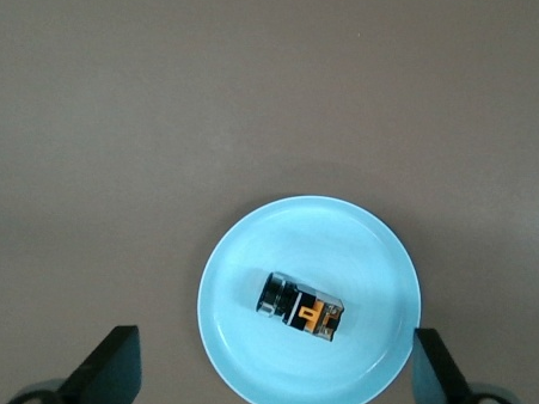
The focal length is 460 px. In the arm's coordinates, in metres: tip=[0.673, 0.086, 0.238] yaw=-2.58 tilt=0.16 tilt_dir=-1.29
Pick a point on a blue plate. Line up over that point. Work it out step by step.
Blue plate: at (337, 250)
Spot straight below the gripper: (282, 267)
Gap right in the image ≈ 0.048 m
Gap up in the image ≈ 0.014 m
Image right, in the arm's axes = (cos(yaw), sin(yaw)) = (cos(-2.58), sin(-2.58)) = (-0.846, -0.533)
Image up, in the arm's axes = (-sin(yaw), cos(yaw)) = (0.533, -0.846)
Move = gap right · image right + gap up · image up = 0.048 · (-0.846, -0.533) + 0.014 · (0.533, -0.846) = (-0.033, -0.037) m
New position = tip + move = (0.673, 0.086) + (-0.033, -0.037) = (0.640, 0.049) m
Distance to move = √((-0.033)² + (-0.037)²) = 0.050 m
Lined up to begin with (within 0.02 m)? 0.050 ≥ 0.02, so no
